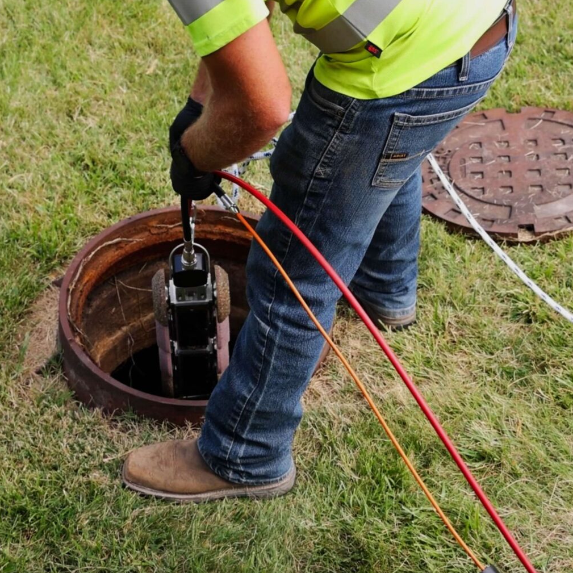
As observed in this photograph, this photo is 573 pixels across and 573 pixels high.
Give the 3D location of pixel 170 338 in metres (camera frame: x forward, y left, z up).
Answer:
(2.59, 0.38, -0.17)

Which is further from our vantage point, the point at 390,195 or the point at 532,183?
the point at 532,183

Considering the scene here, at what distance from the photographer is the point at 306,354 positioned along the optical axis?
6.80 feet

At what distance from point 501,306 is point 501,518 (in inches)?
34.8

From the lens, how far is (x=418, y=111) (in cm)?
178

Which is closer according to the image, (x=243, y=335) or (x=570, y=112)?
(x=243, y=335)

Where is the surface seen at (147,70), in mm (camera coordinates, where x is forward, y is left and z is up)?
(3912, 684, 1064)

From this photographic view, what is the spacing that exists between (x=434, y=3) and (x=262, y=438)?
1.21m

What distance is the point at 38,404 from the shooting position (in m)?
2.55

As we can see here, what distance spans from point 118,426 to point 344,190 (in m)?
1.14

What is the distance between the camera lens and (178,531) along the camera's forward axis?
7.41 feet

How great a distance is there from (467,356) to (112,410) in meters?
1.23

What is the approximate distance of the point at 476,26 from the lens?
1.76 m

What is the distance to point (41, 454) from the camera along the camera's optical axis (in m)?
2.42

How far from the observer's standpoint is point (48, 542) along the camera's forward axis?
87.5 inches

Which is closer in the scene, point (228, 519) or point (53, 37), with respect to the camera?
point (228, 519)

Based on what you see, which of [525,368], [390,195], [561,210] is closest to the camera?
[390,195]

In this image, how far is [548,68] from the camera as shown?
402 cm

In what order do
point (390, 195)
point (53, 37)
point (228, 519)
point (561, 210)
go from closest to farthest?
point (390, 195) → point (228, 519) → point (561, 210) → point (53, 37)

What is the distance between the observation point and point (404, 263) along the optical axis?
278 centimetres

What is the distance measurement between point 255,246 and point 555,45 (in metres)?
2.80

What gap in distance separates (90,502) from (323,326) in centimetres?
87

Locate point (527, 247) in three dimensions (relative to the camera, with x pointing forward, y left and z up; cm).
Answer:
(320, -97, 16)
